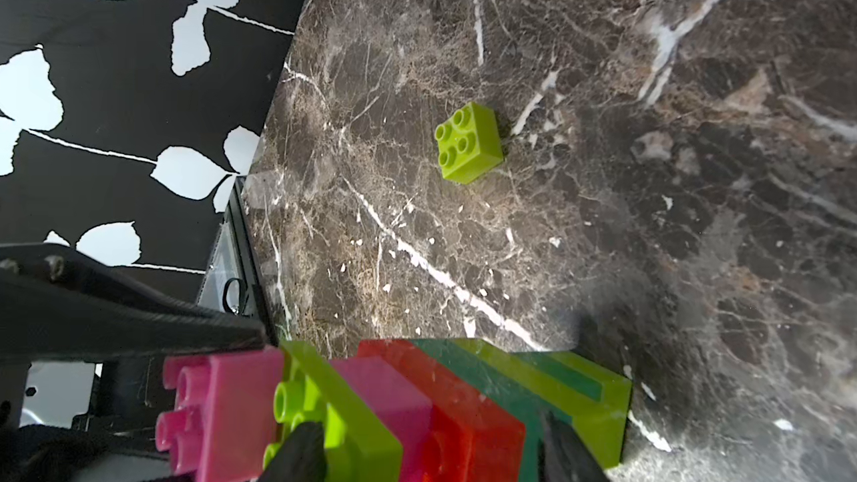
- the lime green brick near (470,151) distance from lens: 0.244 m
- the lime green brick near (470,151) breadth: 0.036 m
